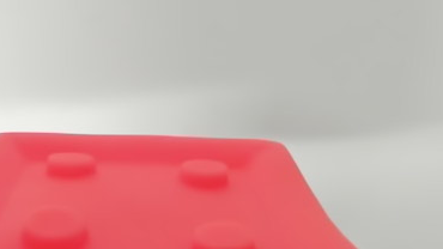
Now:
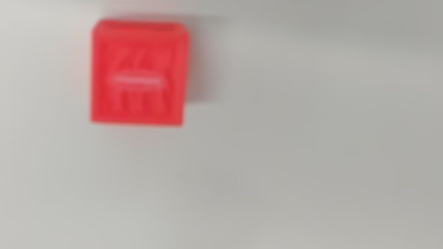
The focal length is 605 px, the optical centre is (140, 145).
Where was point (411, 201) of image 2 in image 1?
out of view
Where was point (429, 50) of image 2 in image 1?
out of view
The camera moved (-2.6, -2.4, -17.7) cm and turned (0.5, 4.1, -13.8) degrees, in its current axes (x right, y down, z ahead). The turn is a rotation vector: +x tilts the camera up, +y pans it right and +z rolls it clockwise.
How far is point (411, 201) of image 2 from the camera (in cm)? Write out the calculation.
In image 1: out of view, so can't triangulate
Estimated depth ~ 41.9 cm
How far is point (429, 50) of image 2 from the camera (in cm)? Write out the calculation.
In image 1: out of view, so can't triangulate
Estimated depth ~ 39.0 cm
